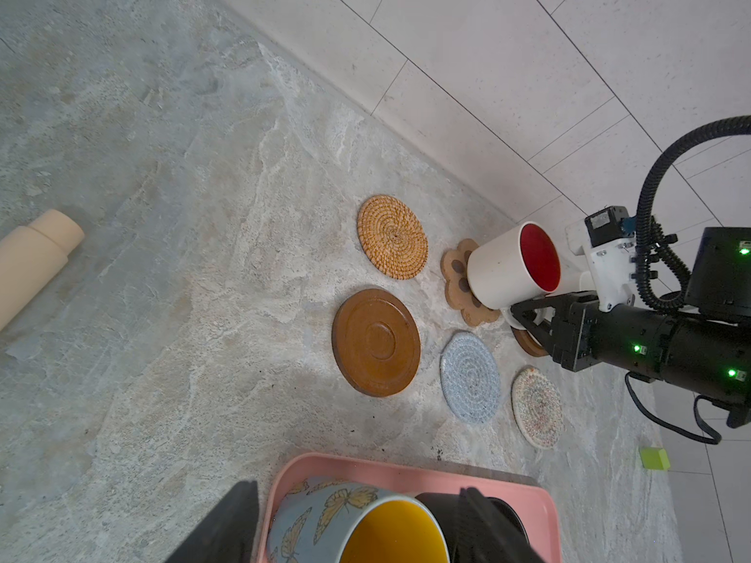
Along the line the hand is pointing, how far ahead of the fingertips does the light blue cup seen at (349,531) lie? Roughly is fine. 5 cm or so.
